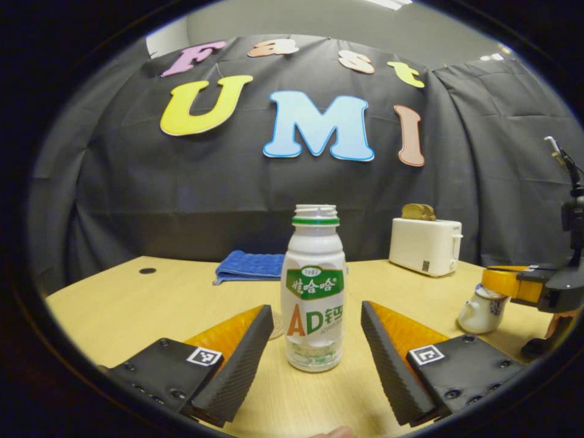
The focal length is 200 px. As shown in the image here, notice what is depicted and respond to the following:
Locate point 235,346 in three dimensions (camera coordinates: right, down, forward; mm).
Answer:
(-33, 77, 81)

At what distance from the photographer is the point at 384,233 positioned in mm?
603

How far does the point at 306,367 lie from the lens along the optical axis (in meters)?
0.144

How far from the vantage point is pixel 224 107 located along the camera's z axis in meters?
0.565

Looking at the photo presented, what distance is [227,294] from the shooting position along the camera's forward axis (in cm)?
37.0

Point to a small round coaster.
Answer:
[277,325]

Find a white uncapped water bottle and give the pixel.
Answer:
(314, 292)

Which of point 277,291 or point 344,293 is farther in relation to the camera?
point 277,291

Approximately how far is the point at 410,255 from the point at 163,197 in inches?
32.76

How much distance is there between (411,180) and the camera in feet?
1.917

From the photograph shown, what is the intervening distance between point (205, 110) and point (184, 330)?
2.465ft

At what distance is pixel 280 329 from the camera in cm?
24.2

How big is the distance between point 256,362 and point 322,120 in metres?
0.676

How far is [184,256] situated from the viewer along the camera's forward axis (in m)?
0.608

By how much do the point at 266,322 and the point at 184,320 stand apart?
22.5 centimetres

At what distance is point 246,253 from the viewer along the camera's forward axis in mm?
603

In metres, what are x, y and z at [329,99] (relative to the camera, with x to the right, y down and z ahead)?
(0.119, -0.482, 0.559)

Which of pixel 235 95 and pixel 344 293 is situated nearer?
pixel 344 293

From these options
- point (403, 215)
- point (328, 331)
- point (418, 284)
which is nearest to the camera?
point (328, 331)
